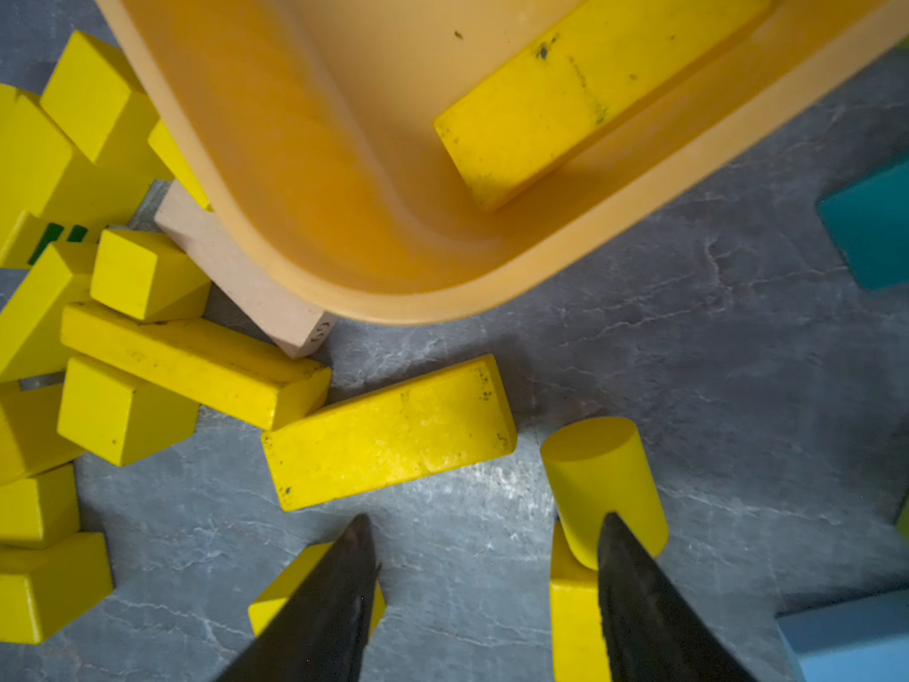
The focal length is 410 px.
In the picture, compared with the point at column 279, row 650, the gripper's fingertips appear higher.
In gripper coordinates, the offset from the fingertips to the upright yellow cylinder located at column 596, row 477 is 3.0 cm right, 0.1 cm up and 1.7 cm forward.
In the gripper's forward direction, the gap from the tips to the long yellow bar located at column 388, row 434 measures 4.2 cm.
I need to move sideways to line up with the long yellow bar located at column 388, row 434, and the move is 3.2 cm left.
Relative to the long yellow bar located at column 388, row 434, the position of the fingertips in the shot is lower.
